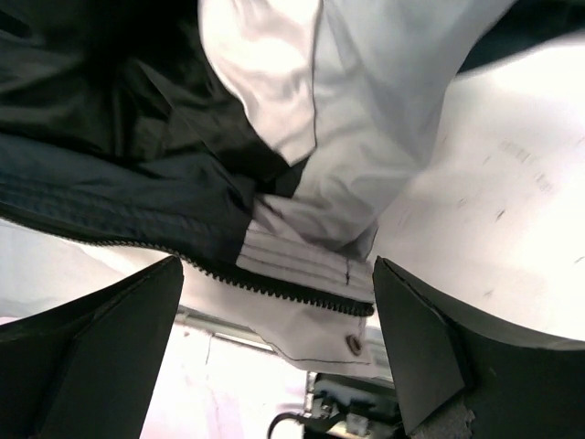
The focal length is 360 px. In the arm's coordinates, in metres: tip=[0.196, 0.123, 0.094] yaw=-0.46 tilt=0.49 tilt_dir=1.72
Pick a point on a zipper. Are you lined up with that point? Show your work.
Zipper: pixel (274, 284)
Where the gripper would land: (316, 202)
Error right in the image ≈ -0.008 m
Error up in the image ≈ -0.025 m
Image right, in the arm's axes = (cos(yaw), sin(yaw)) = (cos(-0.46), sin(-0.46)) = (0.896, -0.444)
Image up, in the arm's axes = (-sin(yaw), cos(yaw)) = (0.444, 0.896)
Move = error right · image right + error up · image up = -0.008 · (0.896, -0.444) + (-0.025) · (0.444, 0.896) = (-0.018, -0.019) m
Goal = tip + move = (0.196, 0.123) + (-0.018, -0.019) = (0.178, 0.104) m
Distance to move = √((-0.018)² + (-0.019)²) = 0.026 m
Lined up (within 0.02 m)? 0.026 ≥ 0.02, so no
